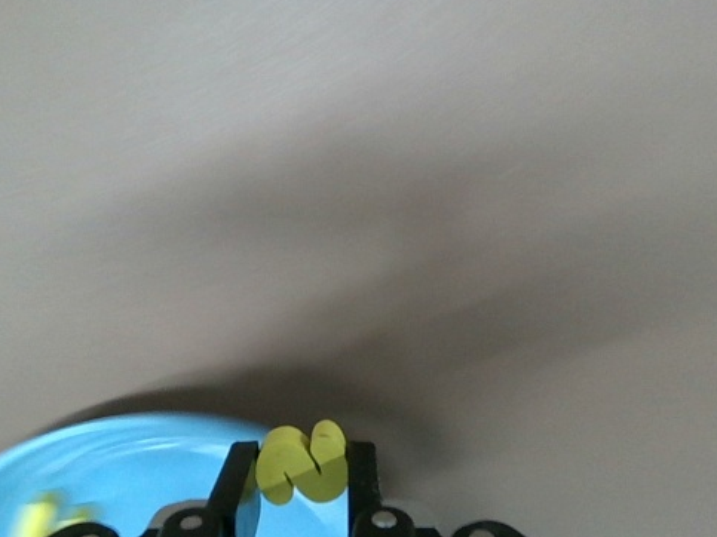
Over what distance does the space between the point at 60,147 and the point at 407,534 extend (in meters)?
0.167

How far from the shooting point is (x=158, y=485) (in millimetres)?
220

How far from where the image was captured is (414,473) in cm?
23.3

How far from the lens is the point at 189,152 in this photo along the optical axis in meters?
0.195

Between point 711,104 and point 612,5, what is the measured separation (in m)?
0.049

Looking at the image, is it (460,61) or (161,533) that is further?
(460,61)

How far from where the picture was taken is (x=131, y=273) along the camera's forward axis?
206mm

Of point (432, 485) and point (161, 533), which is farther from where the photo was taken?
point (432, 485)

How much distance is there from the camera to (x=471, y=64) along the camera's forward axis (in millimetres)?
192

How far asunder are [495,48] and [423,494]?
172 millimetres

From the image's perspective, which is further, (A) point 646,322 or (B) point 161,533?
(A) point 646,322

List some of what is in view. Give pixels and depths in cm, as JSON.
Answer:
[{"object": "blurred yellow letter", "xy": [48, 518], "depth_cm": 22.1}, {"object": "blue plate", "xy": [21, 490], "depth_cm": 21.6}]

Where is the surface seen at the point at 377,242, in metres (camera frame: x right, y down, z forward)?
(0.007, -0.009, 0.207)

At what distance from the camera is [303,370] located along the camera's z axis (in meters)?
0.219

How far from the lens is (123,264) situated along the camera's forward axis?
0.205 metres

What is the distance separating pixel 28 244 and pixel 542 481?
0.218 metres

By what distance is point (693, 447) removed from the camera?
0.770 feet

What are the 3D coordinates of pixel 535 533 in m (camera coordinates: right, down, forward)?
(0.073, 0.110, 0.242)
